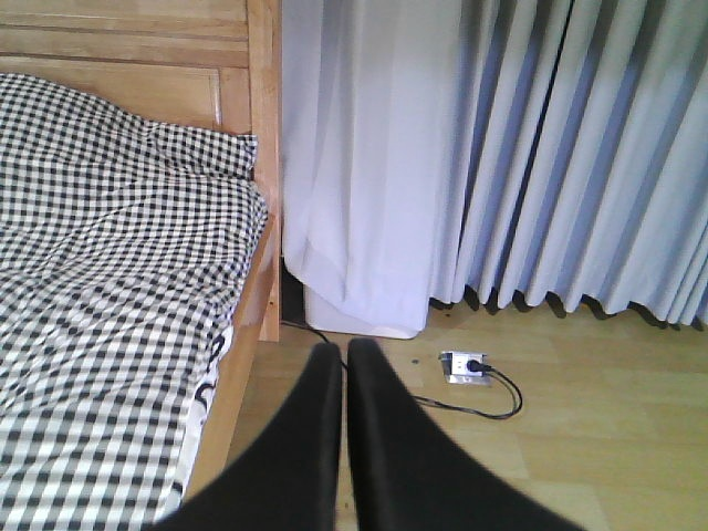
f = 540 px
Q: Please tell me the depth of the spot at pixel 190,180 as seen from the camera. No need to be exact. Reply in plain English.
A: The depth at the spot at pixel 190,180 is 109 cm.
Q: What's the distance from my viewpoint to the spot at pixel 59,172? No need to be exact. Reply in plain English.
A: Along the camera's viewing axis, the spot at pixel 59,172 is 103 cm out.
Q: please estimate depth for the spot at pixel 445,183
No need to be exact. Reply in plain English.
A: The spot at pixel 445,183 appears at a camera distance of 142 cm.
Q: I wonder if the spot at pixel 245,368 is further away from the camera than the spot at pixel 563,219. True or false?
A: false
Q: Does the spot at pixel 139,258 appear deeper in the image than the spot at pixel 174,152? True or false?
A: false
